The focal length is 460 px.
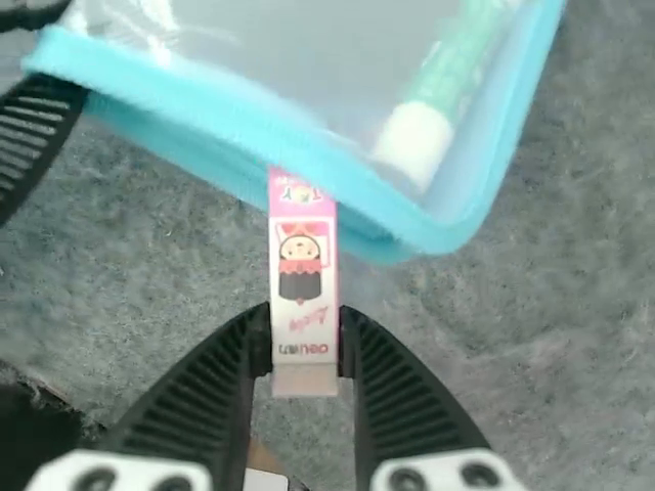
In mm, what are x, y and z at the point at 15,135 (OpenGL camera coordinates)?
(-87, 30, -125)

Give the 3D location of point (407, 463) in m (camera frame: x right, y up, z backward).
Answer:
(0.012, -0.037, -0.078)

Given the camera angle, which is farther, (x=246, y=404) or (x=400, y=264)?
(x=400, y=264)

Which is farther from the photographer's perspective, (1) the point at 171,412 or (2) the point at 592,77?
(2) the point at 592,77

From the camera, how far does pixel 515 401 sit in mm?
273

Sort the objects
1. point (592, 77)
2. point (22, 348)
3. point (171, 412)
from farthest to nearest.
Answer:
1. point (22, 348)
2. point (592, 77)
3. point (171, 412)

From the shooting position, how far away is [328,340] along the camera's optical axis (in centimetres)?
12.3

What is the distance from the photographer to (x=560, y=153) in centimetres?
23.2

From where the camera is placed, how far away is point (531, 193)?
0.777 feet

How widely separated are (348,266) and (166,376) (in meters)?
0.15

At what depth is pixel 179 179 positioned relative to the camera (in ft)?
0.76

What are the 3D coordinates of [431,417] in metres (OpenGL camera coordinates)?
(0.018, -0.034, -0.090)

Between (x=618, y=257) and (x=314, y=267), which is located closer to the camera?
(x=314, y=267)

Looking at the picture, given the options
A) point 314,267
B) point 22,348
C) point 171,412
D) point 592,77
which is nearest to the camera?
point 171,412

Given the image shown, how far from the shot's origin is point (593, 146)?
23.1 centimetres

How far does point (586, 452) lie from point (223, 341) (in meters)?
0.27

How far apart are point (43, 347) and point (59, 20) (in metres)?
0.19

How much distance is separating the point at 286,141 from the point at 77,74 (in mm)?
59

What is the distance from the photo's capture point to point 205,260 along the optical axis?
243mm

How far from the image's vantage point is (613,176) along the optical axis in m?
0.23

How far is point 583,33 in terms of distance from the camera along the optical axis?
216 millimetres

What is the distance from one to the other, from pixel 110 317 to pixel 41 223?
59 mm

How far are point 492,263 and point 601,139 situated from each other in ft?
0.26
